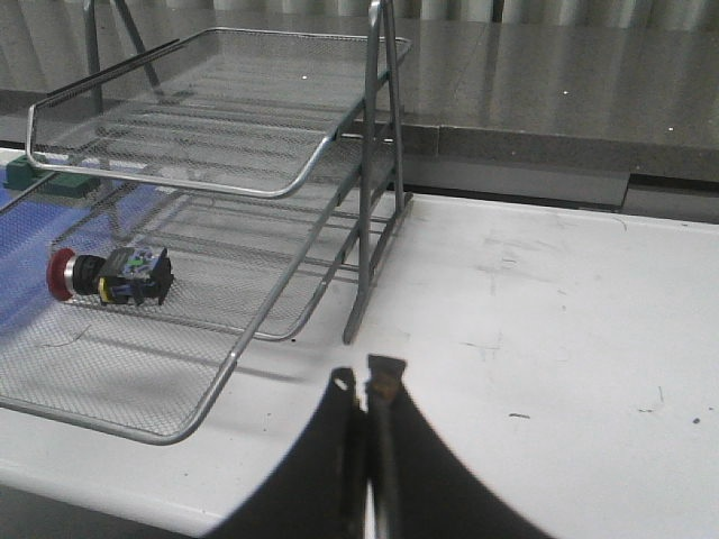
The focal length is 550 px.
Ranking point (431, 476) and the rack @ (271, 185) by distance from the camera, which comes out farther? the rack @ (271, 185)
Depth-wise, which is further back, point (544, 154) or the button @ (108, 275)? point (544, 154)
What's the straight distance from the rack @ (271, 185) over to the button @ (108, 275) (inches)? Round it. 5 inches
